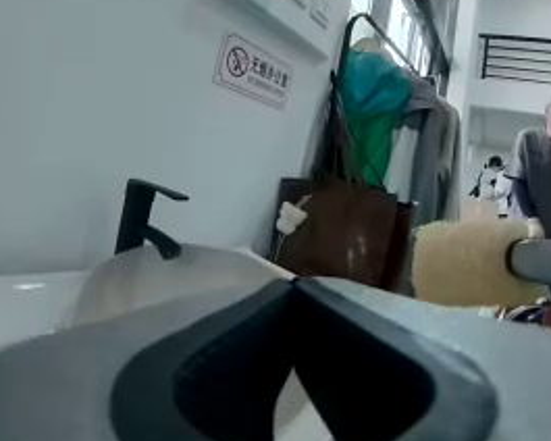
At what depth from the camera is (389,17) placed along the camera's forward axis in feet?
5.489

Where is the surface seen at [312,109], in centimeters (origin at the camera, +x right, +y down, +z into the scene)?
(11.1, -32.8, 88.5)

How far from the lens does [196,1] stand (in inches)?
18.79

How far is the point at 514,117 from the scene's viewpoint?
4.170 metres

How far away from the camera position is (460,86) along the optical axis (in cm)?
358.5

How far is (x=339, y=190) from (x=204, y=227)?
34.5 centimetres

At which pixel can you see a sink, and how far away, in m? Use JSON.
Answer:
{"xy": [181, 275], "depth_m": 0.481}

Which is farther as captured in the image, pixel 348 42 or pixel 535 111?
pixel 535 111

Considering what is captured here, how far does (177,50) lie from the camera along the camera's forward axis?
19.55 inches

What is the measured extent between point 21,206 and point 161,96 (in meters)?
0.287

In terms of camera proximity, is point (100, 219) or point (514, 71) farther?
point (514, 71)

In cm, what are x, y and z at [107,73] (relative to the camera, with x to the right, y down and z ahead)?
(-26.8, -21.3, 42.1)

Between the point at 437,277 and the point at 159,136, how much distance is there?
1.641 ft

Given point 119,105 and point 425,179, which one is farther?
point 425,179

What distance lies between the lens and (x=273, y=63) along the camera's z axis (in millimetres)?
695

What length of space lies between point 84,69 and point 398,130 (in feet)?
2.915

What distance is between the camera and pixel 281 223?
2.733 ft

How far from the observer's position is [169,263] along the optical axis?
1.566 feet
